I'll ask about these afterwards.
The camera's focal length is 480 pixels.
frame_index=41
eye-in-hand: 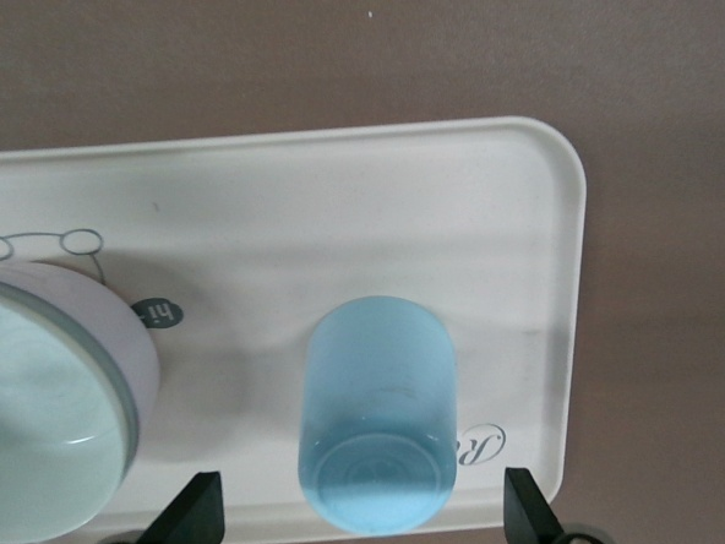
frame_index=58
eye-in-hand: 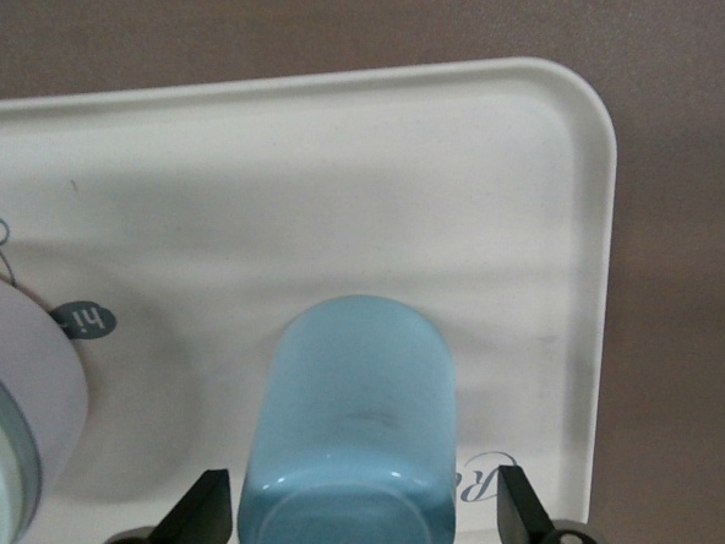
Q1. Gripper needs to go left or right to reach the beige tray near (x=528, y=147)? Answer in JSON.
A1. {"answer": "right"}

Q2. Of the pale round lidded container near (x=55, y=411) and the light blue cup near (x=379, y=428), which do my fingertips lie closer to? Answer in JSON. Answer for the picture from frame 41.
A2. {"answer": "light blue cup"}

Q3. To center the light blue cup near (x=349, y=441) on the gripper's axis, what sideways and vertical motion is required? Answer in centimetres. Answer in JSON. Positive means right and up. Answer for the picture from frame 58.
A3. {"right_cm": -0.1, "up_cm": 3.2}

